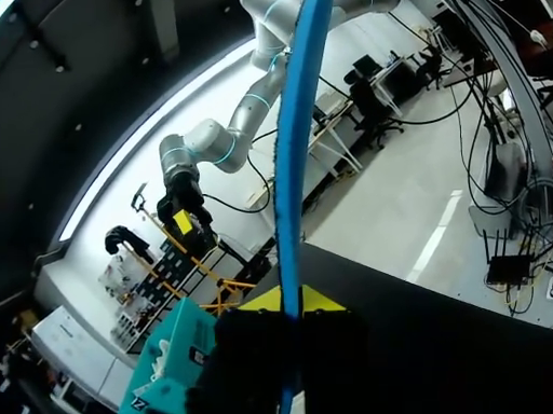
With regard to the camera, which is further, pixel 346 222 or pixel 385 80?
pixel 385 80

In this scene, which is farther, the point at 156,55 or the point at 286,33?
the point at 156,55

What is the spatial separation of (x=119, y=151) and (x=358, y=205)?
10.140 feet

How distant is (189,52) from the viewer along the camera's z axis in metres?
2.55

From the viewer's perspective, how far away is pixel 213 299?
298.1cm

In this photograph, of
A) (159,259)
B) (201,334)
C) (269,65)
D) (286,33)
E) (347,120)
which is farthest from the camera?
(347,120)

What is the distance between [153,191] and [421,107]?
4.14 meters

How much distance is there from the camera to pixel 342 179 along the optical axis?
3.21 metres

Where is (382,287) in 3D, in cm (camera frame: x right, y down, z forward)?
(17.2, 13.2, 32.5)

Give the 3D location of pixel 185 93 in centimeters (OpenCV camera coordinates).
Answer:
(-127.5, -156.0, 267.9)

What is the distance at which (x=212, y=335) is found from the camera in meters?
0.58

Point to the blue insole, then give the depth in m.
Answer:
[290, 147], 0.067 m

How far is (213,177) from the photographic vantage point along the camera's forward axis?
3.03 meters

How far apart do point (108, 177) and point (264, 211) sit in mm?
2318

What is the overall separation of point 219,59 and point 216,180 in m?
1.77

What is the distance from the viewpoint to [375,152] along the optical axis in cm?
299.4

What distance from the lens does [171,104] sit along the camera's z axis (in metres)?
2.64

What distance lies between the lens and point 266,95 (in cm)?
65.4
